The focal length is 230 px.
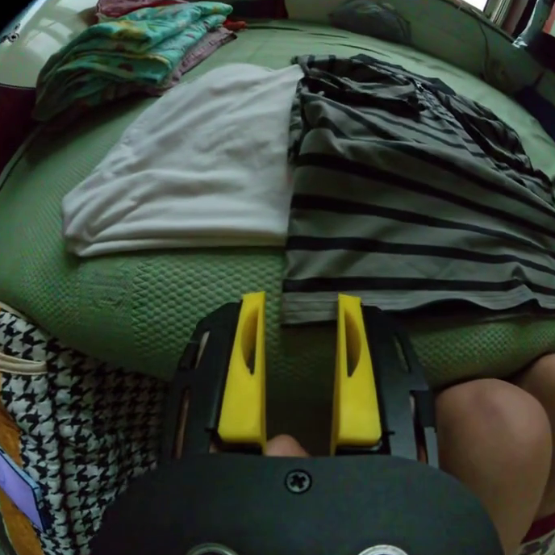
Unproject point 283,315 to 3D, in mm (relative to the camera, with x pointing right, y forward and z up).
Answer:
(6, 211, -36)

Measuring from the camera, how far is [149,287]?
0.726 feet

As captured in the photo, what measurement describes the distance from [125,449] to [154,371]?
0.980 ft

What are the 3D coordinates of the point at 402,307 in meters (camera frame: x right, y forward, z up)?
(0.130, 0.212, -0.029)

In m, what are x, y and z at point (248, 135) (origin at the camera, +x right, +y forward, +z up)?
(-0.044, 0.284, 0.195)

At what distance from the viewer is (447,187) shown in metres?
0.260

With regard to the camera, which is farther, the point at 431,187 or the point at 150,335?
the point at 431,187

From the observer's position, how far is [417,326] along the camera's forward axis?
213 mm

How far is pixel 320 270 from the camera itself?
0.224m

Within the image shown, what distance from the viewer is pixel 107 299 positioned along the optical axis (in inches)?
8.56

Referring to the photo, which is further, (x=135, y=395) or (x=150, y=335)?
(x=135, y=395)

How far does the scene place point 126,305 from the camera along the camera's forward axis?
218 mm

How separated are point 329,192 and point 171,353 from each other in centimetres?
24.4

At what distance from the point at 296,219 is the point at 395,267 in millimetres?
121

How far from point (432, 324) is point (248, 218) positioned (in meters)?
0.238

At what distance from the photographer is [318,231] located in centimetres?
23.6

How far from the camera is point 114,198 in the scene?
9.53 inches

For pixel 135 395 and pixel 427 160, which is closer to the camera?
pixel 427 160

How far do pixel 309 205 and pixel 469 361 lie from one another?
27.1 cm

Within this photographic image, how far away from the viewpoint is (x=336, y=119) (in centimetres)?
23.0

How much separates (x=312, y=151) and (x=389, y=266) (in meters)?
0.152
